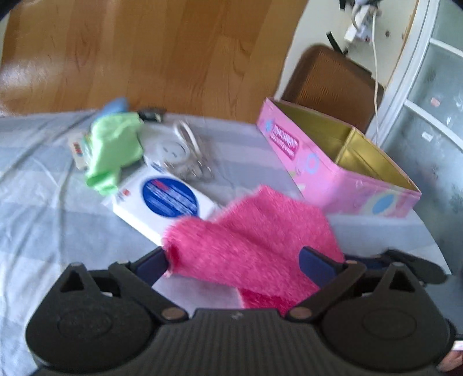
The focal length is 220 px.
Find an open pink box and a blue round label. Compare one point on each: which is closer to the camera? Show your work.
Open pink box: at (341, 173), depth ≈ 23.5 cm
Blue round label: at (165, 200), depth ≈ 20.9 cm
Compare the depths: 20.9 < 23.5
Closer: blue round label
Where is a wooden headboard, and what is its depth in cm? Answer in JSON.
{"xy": [145, 52], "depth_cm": 32.8}
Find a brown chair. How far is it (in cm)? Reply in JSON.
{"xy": [333, 75], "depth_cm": 46.1}
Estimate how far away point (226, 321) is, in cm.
5.7
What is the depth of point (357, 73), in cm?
46.4
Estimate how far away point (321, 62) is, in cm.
43.1
